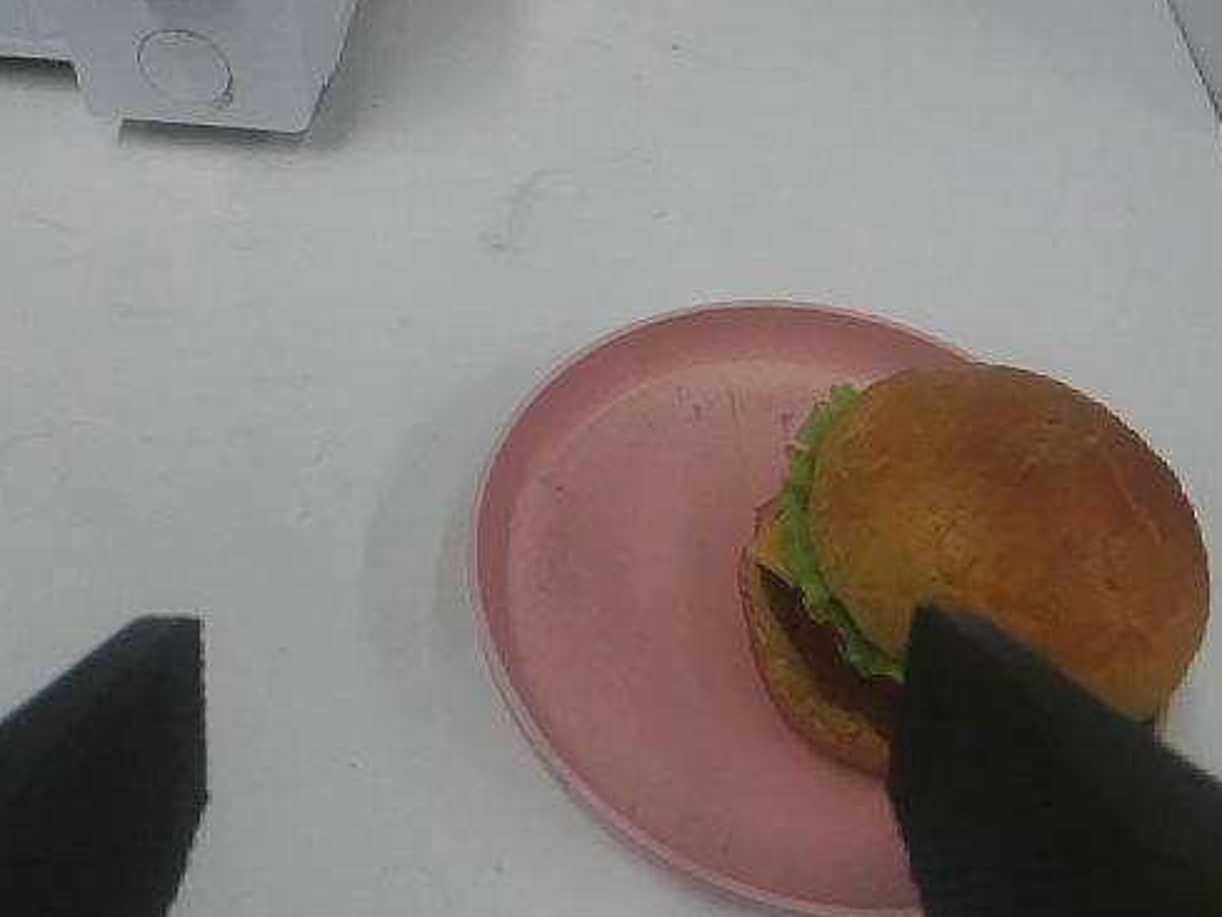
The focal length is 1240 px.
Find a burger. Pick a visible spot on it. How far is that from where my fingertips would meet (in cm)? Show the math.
Where the fingertips would meet: pixel (553, 704), depth ≈ 12.0 cm
Burger: pixel (978, 555), depth ≈ 30.5 cm
Forward = object depth - fingertip depth = 30.5 - 12.0 = 18.5 cm
Right of the fingertips ≈ 10.4 cm
Down from the fingertips ≈ 1.2 cm
Straight-line distance = √(forward² + right² + down²) = √(18.5² + 10.4² + 1.2²) = 21.3 cm
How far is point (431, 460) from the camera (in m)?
0.435
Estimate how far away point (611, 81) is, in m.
0.572
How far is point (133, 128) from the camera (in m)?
0.539
